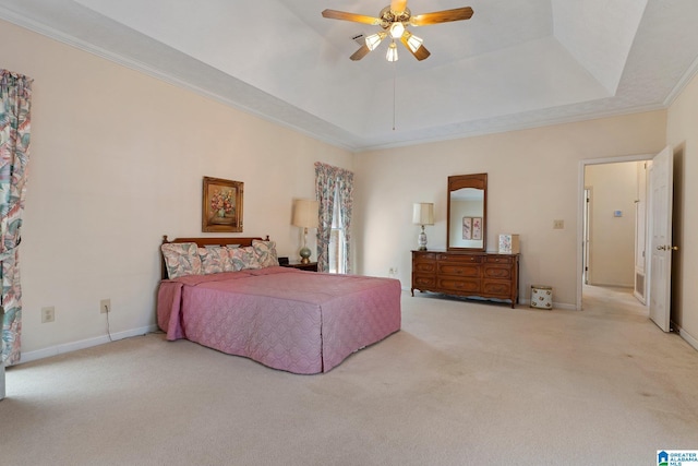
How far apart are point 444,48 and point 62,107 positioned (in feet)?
13.7

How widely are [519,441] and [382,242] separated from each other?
16.3ft

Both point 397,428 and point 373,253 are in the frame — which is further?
point 373,253

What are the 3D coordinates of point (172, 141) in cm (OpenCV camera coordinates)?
(-195, -102, 386)

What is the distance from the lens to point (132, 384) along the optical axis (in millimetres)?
2426

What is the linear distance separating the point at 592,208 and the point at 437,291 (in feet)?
14.8

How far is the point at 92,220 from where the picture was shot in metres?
3.21

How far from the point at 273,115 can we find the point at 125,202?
7.67 feet

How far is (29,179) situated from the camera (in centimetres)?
283

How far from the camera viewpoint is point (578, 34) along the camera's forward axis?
363cm

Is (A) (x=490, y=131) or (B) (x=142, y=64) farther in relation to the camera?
(A) (x=490, y=131)

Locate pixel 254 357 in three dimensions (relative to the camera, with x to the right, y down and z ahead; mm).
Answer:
(-770, 1015, 2838)

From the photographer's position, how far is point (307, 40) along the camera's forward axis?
13.6ft

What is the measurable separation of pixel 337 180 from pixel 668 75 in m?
4.58

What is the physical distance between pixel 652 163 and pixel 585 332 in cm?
250

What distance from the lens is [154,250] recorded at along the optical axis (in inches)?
146

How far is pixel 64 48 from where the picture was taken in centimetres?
303

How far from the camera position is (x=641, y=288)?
579 centimetres

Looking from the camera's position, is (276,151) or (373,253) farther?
(373,253)

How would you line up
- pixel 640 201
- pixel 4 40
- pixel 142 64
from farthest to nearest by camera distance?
1. pixel 640 201
2. pixel 142 64
3. pixel 4 40

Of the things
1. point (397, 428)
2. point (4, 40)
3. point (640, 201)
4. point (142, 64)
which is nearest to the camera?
point (397, 428)

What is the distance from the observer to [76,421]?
6.39 ft

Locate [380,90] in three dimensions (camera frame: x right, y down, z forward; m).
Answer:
(0.50, -2.29, 5.57)
